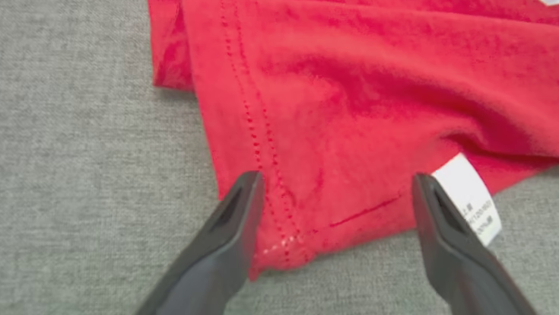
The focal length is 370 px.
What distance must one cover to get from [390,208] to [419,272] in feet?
0.08

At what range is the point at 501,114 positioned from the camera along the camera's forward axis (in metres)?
0.12

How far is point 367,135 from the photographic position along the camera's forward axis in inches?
4.87

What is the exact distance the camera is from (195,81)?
11.9cm

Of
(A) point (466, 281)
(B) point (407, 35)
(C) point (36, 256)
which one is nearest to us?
(A) point (466, 281)

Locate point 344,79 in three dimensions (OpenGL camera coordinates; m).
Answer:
(0.022, 0.027, -0.125)

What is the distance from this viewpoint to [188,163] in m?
0.12

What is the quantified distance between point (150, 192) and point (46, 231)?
0.03 m

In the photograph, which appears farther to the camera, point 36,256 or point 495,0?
point 495,0

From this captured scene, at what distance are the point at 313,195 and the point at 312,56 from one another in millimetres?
46

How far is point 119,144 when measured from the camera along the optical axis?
0.12m

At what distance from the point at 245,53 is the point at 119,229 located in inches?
2.61

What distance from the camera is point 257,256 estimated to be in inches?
4.14

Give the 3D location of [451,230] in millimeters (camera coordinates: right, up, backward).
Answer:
(39, -16, -79)

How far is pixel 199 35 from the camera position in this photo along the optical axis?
0.12 m

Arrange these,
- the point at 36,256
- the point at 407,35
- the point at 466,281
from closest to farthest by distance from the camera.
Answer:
the point at 466,281, the point at 36,256, the point at 407,35

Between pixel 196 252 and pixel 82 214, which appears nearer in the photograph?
pixel 196 252

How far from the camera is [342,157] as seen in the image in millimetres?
119

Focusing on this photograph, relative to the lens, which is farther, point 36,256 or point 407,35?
point 407,35

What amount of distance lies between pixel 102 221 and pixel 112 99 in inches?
1.63

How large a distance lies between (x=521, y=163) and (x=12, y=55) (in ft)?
0.61

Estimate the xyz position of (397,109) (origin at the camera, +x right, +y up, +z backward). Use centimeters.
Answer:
(4.2, 1.7, -12.7)

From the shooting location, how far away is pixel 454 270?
0.241 ft
